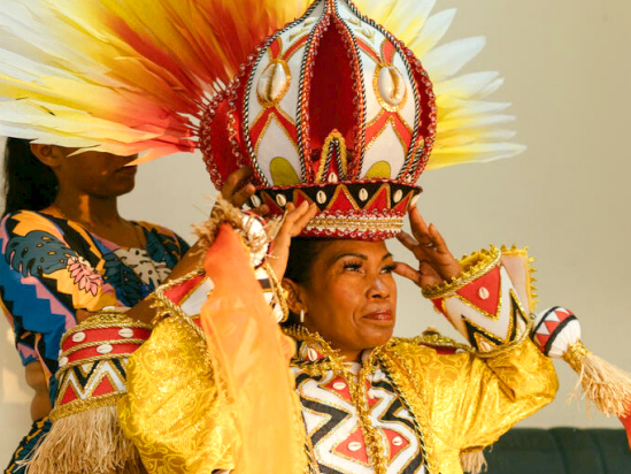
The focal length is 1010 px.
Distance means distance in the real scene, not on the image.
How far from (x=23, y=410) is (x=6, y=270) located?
1046mm

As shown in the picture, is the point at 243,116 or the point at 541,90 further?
the point at 541,90

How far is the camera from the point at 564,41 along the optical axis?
12.3 ft

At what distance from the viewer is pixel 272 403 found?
1.30 metres

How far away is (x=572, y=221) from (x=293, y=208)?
240 centimetres

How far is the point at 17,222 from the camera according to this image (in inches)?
70.1

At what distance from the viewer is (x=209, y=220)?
1.44 metres

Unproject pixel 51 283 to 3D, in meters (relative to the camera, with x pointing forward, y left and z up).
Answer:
(1.70, 0.44, -0.08)

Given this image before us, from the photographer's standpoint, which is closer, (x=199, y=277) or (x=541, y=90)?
(x=199, y=277)

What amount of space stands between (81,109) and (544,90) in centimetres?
244

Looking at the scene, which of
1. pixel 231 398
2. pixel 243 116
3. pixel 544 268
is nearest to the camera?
pixel 231 398

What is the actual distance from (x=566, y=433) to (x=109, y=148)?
2.18 metres

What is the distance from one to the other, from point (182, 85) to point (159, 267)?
0.38 meters

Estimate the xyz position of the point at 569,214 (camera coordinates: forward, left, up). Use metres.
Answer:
(3.70, -0.94, 0.08)

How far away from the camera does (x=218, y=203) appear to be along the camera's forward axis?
1444 millimetres

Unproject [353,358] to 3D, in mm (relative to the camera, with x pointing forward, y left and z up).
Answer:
(1651, -63, -200)

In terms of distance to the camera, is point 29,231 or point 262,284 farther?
point 29,231

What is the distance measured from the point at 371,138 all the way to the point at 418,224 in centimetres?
28

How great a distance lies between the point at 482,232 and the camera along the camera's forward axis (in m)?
3.47

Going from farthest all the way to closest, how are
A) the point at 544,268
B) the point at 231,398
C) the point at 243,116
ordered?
the point at 544,268 → the point at 243,116 → the point at 231,398

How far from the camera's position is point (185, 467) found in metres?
1.35

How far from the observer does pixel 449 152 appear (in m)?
1.88

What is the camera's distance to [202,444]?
1.35 meters
